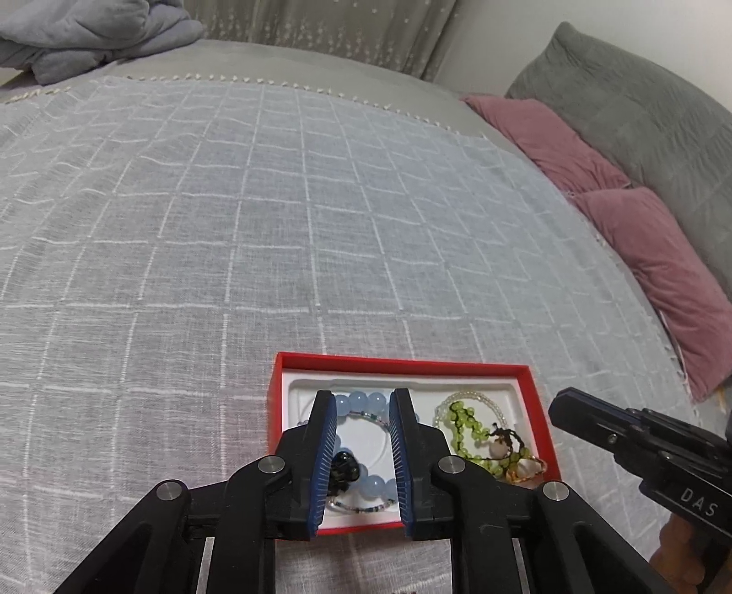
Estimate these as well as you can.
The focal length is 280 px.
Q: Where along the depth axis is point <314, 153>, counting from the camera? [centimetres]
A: Its depth is about 39.0 cm.
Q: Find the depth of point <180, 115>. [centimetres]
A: 36.6 cm, roughly.
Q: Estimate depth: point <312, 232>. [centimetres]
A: It's 29.9 cm away.
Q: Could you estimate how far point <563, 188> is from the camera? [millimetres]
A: Maybe 701 mm.
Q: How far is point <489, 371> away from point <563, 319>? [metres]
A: About 0.217 m, straight-line.
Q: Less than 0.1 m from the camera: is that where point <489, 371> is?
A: no
